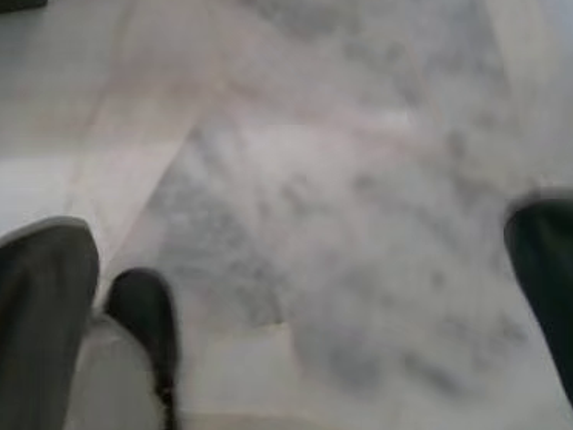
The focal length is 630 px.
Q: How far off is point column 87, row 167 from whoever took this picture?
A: about 0.615 m
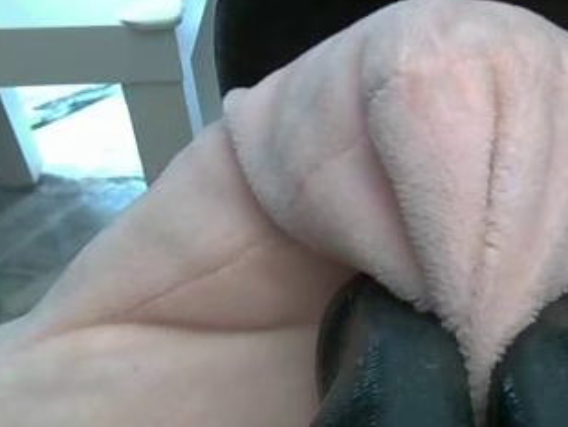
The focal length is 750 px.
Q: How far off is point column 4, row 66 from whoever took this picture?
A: about 0.613 m
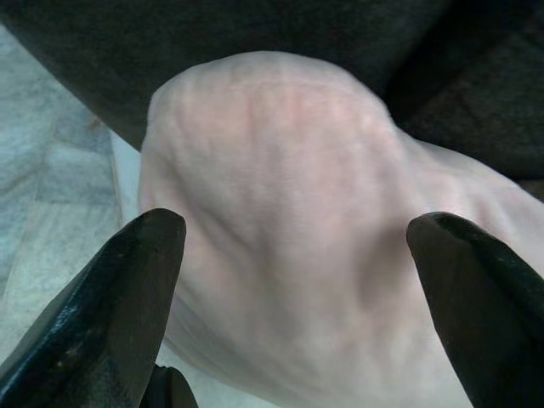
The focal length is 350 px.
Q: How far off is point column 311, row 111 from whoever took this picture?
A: about 0.098 m
